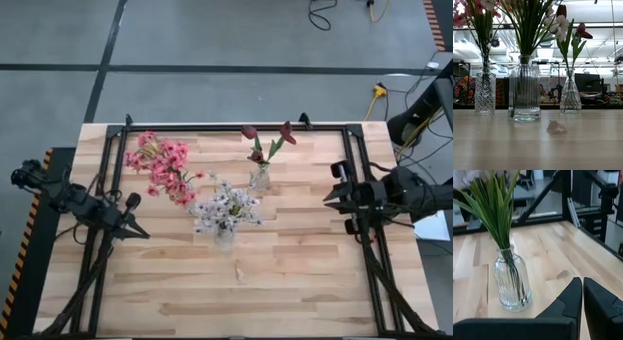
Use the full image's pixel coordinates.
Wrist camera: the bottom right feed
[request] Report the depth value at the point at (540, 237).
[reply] about 64.3 centimetres
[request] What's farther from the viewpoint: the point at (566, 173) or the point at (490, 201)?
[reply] the point at (566, 173)
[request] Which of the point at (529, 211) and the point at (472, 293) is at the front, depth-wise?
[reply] the point at (472, 293)
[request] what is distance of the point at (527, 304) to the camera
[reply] about 34.2 centimetres
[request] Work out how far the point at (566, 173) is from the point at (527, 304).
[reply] about 60.5 centimetres
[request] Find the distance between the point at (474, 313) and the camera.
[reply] about 34.9 centimetres
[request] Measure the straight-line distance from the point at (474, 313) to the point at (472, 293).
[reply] about 6.7 centimetres
